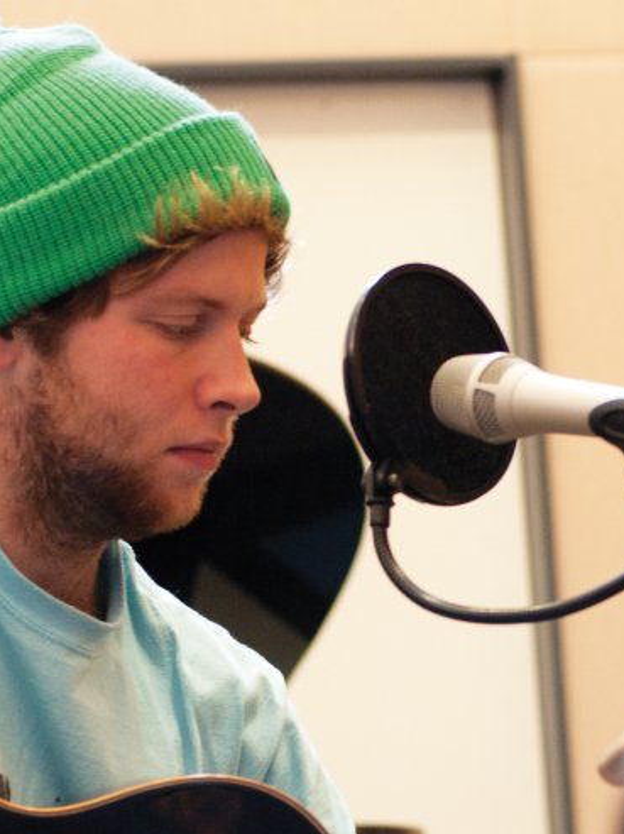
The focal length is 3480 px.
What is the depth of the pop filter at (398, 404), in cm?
202.3
